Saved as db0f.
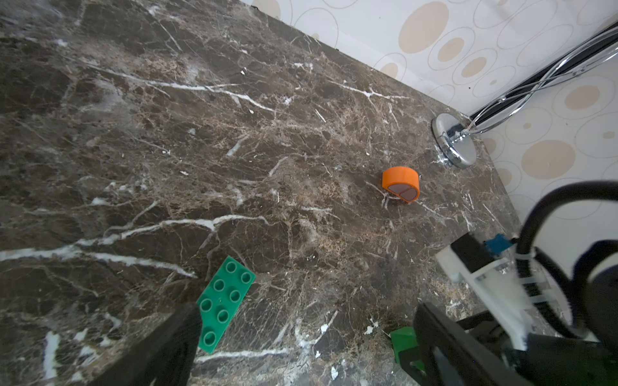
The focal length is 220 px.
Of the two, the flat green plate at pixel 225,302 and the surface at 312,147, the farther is the surface at 312,147.
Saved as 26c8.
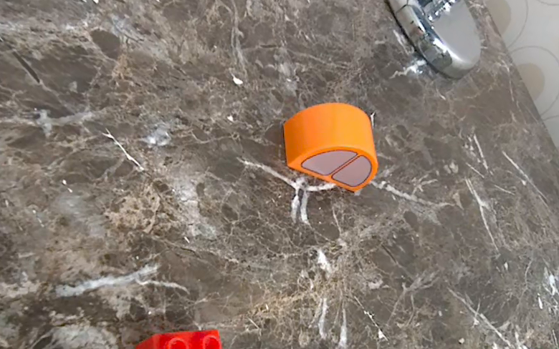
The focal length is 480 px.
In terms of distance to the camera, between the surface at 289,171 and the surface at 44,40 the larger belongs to the surface at 289,171.
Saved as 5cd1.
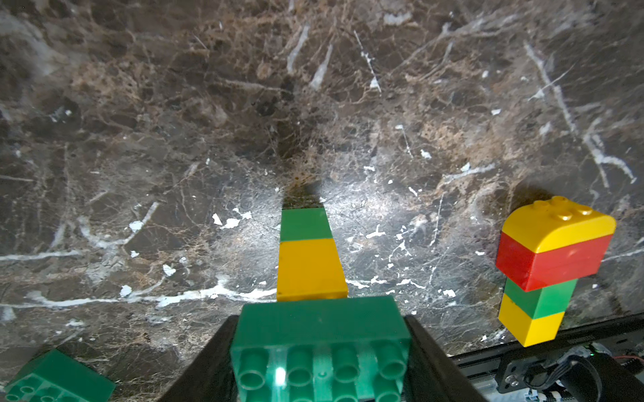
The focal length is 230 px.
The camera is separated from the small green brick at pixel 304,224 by 5.8in.
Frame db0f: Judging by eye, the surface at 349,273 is 10.7in from the camera.
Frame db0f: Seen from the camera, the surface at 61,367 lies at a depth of 5.6in.
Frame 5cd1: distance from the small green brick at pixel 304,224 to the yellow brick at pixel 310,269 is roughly 1.5in
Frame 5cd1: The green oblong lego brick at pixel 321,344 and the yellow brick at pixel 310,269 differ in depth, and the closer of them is the green oblong lego brick.
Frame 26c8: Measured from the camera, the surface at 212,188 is 10.4in away.
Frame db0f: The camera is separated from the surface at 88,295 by 6.2in.
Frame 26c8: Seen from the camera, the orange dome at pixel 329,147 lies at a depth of 11.9in.
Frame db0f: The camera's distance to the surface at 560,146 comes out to 23.5in.
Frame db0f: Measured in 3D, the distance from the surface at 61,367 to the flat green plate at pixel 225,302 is 4.1in.
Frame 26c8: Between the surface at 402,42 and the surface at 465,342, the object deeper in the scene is the surface at 402,42.
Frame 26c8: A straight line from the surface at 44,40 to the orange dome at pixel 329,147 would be 6.5in long.
